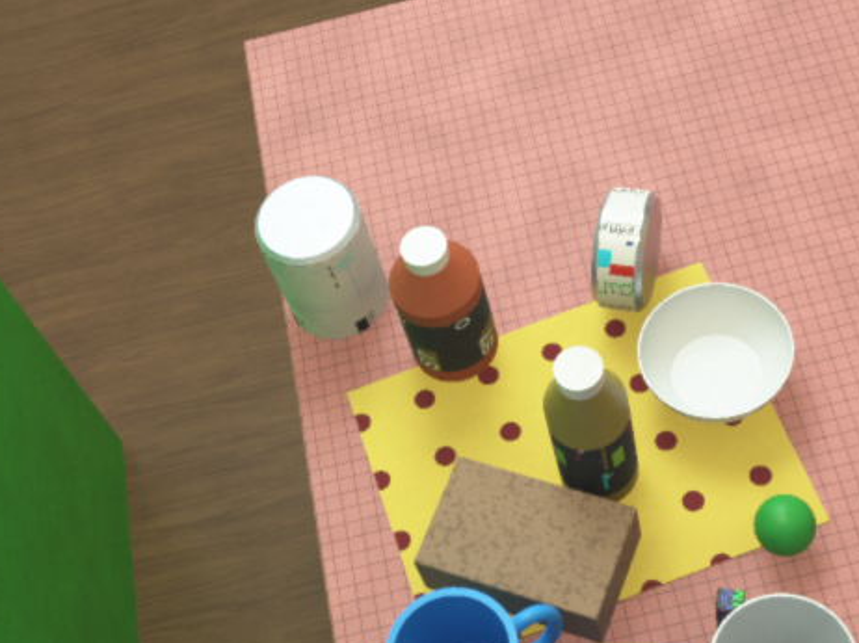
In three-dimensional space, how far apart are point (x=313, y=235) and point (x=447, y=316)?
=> 11.0 cm
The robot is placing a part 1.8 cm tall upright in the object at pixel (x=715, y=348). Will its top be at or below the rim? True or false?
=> true
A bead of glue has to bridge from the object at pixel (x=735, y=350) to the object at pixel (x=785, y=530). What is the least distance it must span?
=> 5.6 cm
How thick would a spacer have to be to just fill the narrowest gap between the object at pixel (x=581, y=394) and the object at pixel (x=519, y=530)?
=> 1.0 cm
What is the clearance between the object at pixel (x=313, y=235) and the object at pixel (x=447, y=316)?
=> 3.0 cm
